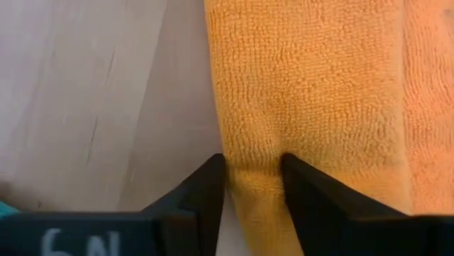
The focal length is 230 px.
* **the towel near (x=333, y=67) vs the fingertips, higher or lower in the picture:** higher
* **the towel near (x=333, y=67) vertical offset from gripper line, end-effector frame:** up 1.8 inches
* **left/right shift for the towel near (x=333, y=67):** right 1.5 inches
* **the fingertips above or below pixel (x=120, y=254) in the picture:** above
